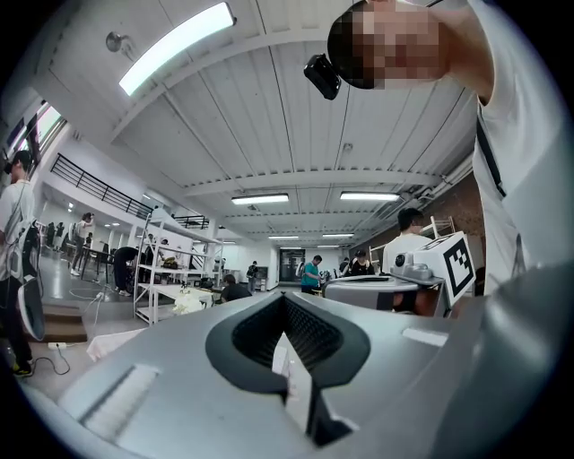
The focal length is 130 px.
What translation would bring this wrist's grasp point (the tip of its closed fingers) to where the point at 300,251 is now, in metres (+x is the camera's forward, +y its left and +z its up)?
(5.396, -0.624, -0.942)

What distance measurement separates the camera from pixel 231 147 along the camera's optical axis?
5.953 ft

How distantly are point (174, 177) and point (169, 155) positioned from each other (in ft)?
2.416

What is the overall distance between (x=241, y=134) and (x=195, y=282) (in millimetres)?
3208

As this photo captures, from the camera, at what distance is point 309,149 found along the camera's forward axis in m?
1.865

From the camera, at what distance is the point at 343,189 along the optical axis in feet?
9.314

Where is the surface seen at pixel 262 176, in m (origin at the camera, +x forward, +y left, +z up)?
(2.451, 0.421, 0.969)

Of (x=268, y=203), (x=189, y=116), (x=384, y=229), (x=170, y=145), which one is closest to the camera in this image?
(x=189, y=116)

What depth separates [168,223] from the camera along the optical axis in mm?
2009

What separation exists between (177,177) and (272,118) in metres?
2.403

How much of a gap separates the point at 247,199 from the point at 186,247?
4.668m

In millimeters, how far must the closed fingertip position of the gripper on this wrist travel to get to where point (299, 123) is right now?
1926

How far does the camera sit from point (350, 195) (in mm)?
2349

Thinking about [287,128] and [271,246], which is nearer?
[287,128]

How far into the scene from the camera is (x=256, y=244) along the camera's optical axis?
5145 millimetres

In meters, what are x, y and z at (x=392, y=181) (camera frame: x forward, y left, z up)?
(2.081, -2.018, 0.861)

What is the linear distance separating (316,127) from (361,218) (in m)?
3.683

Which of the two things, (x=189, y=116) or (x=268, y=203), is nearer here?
(x=189, y=116)

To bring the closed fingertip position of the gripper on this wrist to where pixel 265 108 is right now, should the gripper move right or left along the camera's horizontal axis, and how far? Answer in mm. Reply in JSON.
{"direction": "left", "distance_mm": 235}

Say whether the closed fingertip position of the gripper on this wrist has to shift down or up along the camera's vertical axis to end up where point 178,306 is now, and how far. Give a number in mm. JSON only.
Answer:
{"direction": "down", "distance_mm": 268}

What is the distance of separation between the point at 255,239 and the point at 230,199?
7.033 feet

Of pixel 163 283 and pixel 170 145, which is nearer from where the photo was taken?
pixel 170 145

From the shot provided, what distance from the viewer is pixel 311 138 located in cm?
167.0

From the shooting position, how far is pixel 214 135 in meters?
1.579

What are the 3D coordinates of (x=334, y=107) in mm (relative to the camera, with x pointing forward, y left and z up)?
(1203, -568, 1385)

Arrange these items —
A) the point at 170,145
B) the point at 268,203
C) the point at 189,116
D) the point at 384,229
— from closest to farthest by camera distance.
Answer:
1. the point at 189,116
2. the point at 170,145
3. the point at 268,203
4. the point at 384,229

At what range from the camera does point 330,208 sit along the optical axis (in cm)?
379.9
